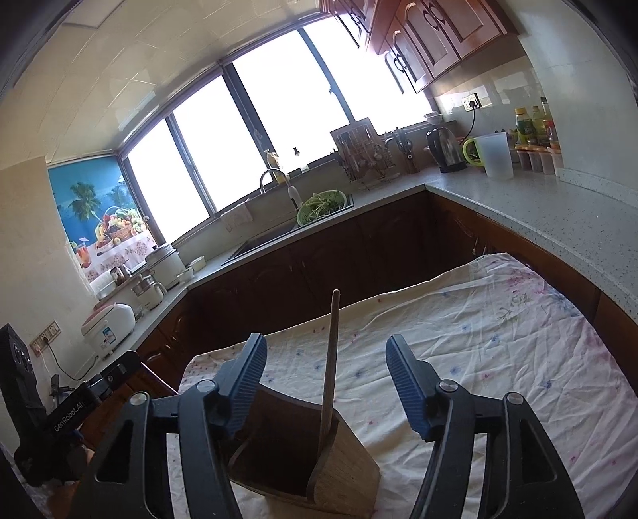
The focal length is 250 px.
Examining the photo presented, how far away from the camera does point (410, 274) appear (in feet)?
3.924

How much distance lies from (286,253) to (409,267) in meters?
0.616

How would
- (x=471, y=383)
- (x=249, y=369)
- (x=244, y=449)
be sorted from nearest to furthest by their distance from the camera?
1. (x=249, y=369)
2. (x=244, y=449)
3. (x=471, y=383)

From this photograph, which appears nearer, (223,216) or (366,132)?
(366,132)

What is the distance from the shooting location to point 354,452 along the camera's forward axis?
0.155 metres

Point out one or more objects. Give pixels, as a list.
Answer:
- wooden chopstick (329, 360)

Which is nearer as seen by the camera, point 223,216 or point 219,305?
point 219,305

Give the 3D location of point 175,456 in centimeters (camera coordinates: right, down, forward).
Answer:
(-27.3, 33.5, 29.4)

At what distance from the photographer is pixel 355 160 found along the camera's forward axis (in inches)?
51.94

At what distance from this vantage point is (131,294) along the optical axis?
1369mm

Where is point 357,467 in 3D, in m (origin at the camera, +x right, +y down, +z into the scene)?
(0.028, 0.157, 0.153)

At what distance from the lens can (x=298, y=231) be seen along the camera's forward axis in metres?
1.184

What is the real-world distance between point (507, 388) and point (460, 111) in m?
1.646

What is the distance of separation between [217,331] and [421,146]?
1.742 meters

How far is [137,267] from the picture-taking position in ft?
5.286

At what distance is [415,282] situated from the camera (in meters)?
1.214

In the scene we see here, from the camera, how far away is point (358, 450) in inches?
6.31

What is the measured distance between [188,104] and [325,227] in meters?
1.738
